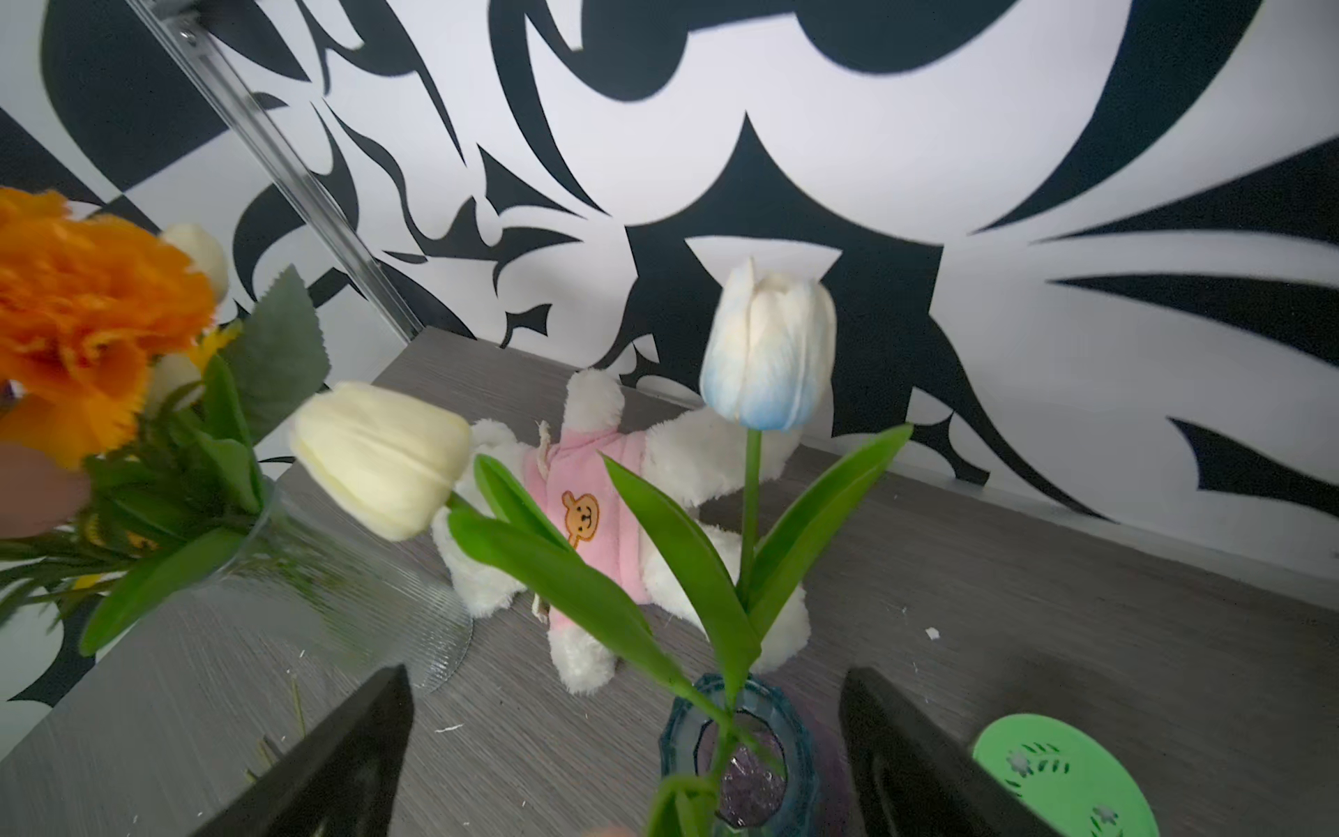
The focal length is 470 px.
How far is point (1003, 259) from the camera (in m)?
0.258
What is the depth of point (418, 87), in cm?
39.0
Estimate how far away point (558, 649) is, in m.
0.326
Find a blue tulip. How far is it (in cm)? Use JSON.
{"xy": [774, 326], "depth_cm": 12.2}
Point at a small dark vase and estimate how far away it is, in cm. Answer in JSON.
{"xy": [769, 803], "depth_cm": 17.7}
